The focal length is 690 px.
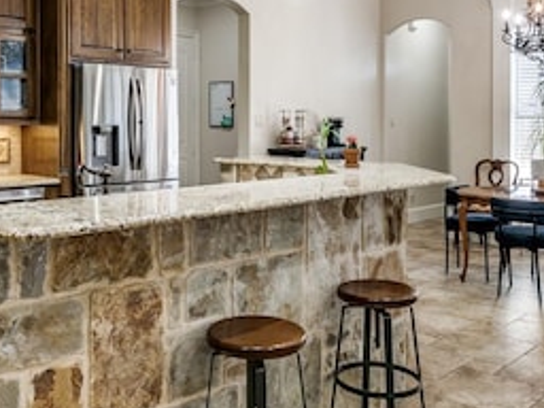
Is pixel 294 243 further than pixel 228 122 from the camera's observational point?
No

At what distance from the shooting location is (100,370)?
2086mm

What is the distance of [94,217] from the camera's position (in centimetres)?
184

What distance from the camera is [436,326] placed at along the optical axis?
4584 millimetres

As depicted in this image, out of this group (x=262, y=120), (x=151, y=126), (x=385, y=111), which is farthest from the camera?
(x=385, y=111)

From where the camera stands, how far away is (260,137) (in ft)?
22.4

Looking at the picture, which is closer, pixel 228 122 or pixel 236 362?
pixel 236 362

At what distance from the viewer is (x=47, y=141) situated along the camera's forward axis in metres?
4.89

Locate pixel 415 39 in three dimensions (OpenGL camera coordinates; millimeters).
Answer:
(1832, 2141, -8822)

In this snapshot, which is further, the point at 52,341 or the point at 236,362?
the point at 236,362

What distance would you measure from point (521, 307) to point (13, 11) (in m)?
4.15

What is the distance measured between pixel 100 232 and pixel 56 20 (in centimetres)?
321

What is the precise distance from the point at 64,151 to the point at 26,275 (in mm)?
3053

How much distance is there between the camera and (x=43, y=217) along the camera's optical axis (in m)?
1.82

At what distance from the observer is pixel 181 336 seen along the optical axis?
232 centimetres

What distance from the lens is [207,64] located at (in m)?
8.20

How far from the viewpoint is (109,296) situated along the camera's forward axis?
208cm

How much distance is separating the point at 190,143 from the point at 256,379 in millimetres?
6272

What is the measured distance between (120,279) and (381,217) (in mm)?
1466

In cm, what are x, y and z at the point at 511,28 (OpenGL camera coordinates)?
(241, 180, -702)

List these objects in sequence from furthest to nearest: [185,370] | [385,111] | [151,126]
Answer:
[385,111] → [151,126] → [185,370]

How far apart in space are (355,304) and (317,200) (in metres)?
0.47

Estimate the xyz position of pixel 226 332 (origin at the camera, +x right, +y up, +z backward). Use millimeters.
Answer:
(-153, -403, -2249)
